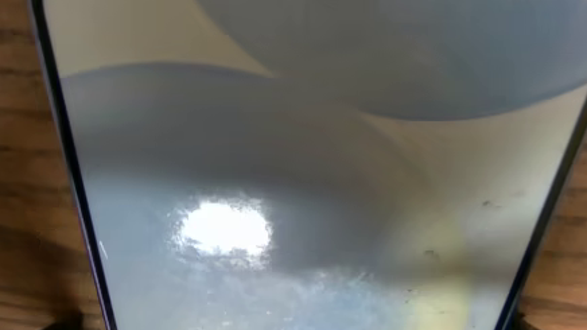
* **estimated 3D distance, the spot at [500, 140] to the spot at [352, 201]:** 0.023 m
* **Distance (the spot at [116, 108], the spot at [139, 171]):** 0.010 m
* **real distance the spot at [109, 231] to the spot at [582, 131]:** 0.073 m
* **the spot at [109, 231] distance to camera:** 0.070 m
